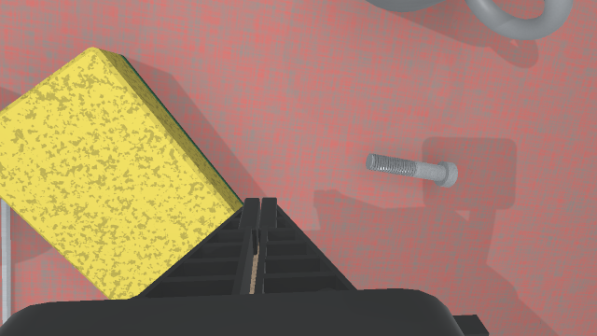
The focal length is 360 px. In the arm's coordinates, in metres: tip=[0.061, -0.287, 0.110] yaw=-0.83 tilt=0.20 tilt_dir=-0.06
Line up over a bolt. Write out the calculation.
Bolt: pixel (414, 169)
Where the gripper would land: (251, 170)
Offset right in the picture: about 0.094 m
Offset up in the picture: about -0.002 m
Picture right, in the arm's axes = (cos(yaw), sin(yaw)) = (cos(-0.83), sin(-0.83)) = (0.675, -0.738)
Picture up, in the arm's axes = (-sin(yaw), cos(yaw)) = (0.738, 0.675)
Move = offset right * picture right + offset up * picture up = 0.094 * (0.675, -0.738) + (-0.002) * (0.738, 0.675) = (0.062, -0.071) m
Goal = tip + move = (0.061, -0.287) + (0.062, -0.071) = (0.123, -0.358) m
Distance to move = sqrt(0.062^2 + (-0.071)^2) = 0.094 m
Already lined up (within 0.02 m)? 0.094 >= 0.02, so no
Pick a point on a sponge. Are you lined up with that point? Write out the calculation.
Sponge: pixel (108, 174)
Where the gripper would land: (251, 170)
Offset right in the picture: about -0.064 m
Offset up in the picture: about 0.011 m
Picture right, in the arm's axes = (cos(yaw), sin(yaw)) = (cos(-0.83), sin(-0.83)) = (0.675, -0.738)
Picture up, in the arm's axes = (-sin(yaw), cos(yaw)) = (0.738, 0.675)
Move = offset right * picture right + offset up * picture up = -0.064 * (0.675, -0.738) + 0.011 * (0.738, 0.675) = (-0.035, 0.055) m
Goal = tip + move = (0.061, -0.287) + (-0.035, 0.055) = (0.026, -0.232) m
Distance to move = sqrt((-0.035)^2 + 0.055^2) = 0.065 m
Lined up (within 0.02 m)? 0.065 >= 0.02, so no
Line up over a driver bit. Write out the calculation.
Driver bit: pixel (6, 261)
Where the gripper would land: (251, 170)
Offset right in the picture: about -0.131 m
Offset up in the picture: about -0.040 m
Picture right, in the arm's axes = (cos(yaw), sin(yaw)) = (cos(-0.83), sin(-0.83)) = (0.675, -0.738)
Picture up, in the arm's axes = (-sin(yaw), cos(yaw)) = (0.738, 0.675)
Move = offset right * picture right + offset up * picture up = -0.131 * (0.675, -0.738) + (-0.040) * (0.738, 0.675) = (-0.118, 0.070) m
Goal = tip + move = (0.061, -0.287) + (-0.118, 0.070) = (-0.057, -0.217) m
Distance to move = sqrt((-0.118)^2 + 0.070^2) = 0.137 m
Already lined up (within 0.02 m)? 0.137 >= 0.02, so no
